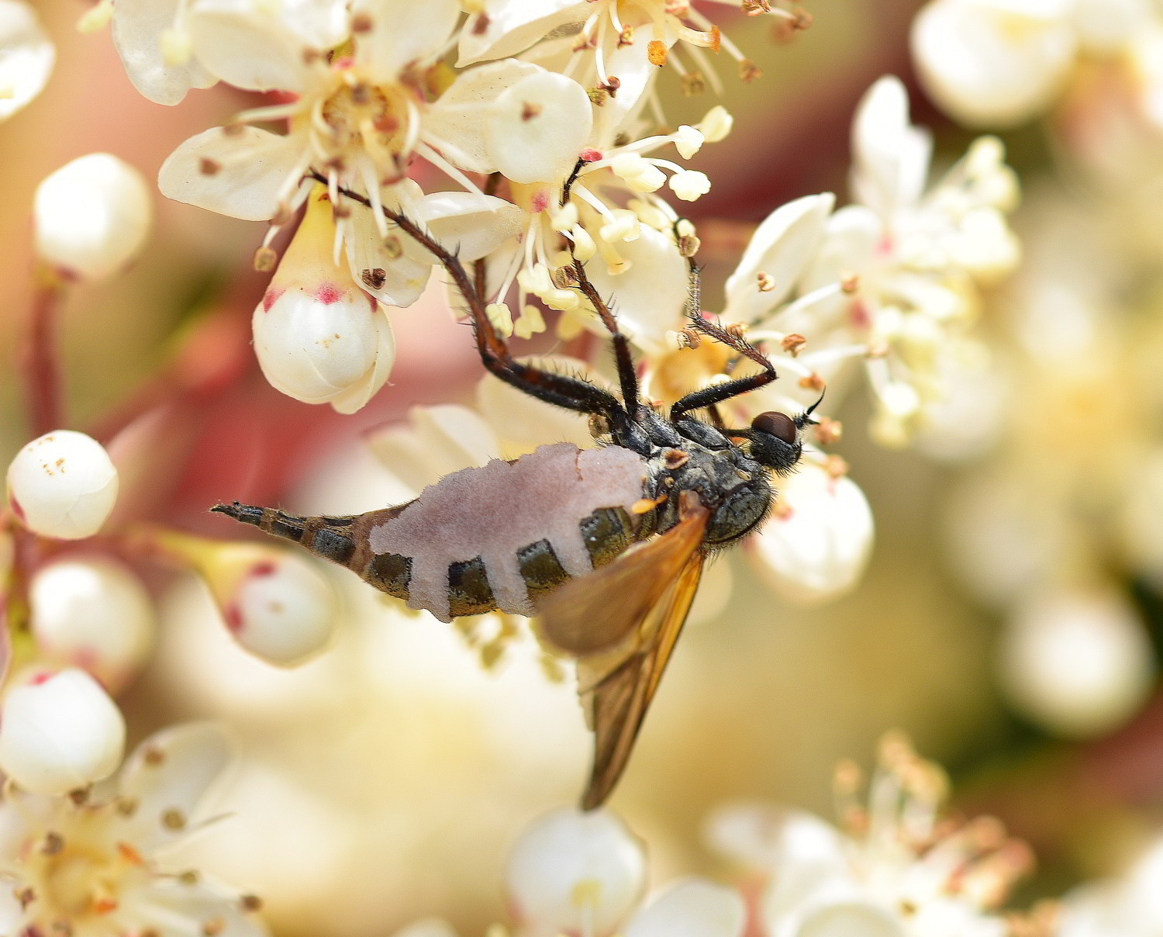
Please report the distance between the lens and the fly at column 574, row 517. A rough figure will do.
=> 49 mm.
